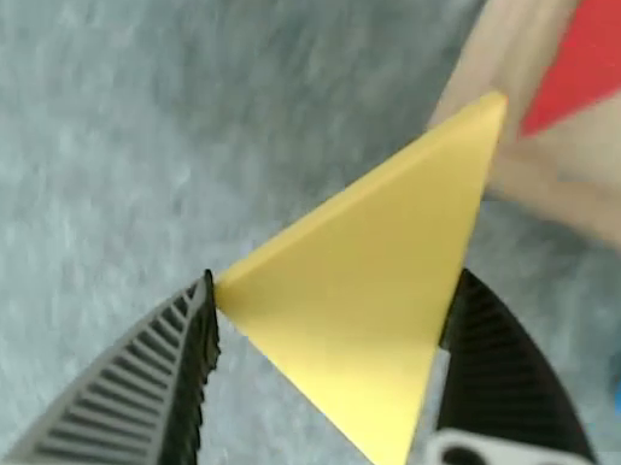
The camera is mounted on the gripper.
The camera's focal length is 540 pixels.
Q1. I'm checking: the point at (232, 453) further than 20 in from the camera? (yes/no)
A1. No

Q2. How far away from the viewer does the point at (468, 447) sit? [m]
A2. 0.078 m

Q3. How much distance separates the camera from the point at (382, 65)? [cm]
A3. 15.1 cm

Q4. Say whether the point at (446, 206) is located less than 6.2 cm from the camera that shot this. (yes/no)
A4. No

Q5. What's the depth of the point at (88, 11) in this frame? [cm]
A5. 17.3 cm

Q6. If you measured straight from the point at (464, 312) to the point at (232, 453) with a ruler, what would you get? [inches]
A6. 5.0 in

